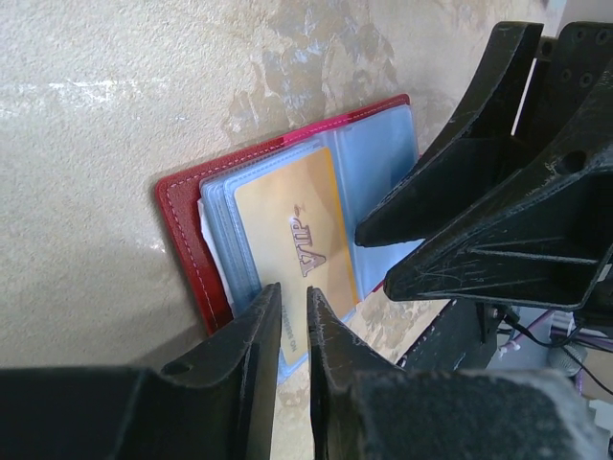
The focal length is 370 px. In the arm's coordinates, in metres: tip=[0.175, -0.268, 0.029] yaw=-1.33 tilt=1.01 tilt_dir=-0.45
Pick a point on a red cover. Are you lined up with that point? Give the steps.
Red cover: at (177, 191)
Spot straight below the gripper: (260, 285)
Offset right in the image ≈ -0.038 m
Offset up in the image ≈ 0.040 m
Image right, in the arm's axes = (cos(yaw), sin(yaw)) = (cos(-1.33), sin(-1.33)) = (0.238, -0.971)
Image up, in the arm's axes = (-sin(yaw), cos(yaw)) = (0.971, 0.238)
Move = offset right · image right + offset up · image up = -0.038 · (0.238, -0.971) + 0.040 · (0.971, 0.238) = (0.030, 0.046) m
New position = tip + move = (0.175, -0.268) + (0.030, 0.046) = (0.205, -0.222) m
Length of the move = √(0.030² + 0.046²) = 0.055 m
Lined up (within 0.02 m)? 0.055 ≥ 0.02, so no
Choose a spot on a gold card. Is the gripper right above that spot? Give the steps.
Gold card: at (290, 211)
Spot straight below the gripper: (260, 285)
Offset right in the image ≈ 0.006 m
Offset up in the image ≈ 0.033 m
Image right, in the arm's axes = (cos(yaw), sin(yaw)) = (cos(-1.33), sin(-1.33)) = (0.238, -0.971)
Image up, in the arm's axes = (-sin(yaw), cos(yaw)) = (0.971, 0.238)
Move = offset right · image right + offset up · image up = 0.006 · (0.238, -0.971) + 0.033 · (0.971, 0.238) = (0.033, 0.002) m
New position = tip + move = (0.175, -0.268) + (0.033, 0.002) = (0.208, -0.266) m
Length of the move = √(0.033² + 0.002²) = 0.033 m
Lined up (within 0.02 m)? 0.033 ≥ 0.02, so no
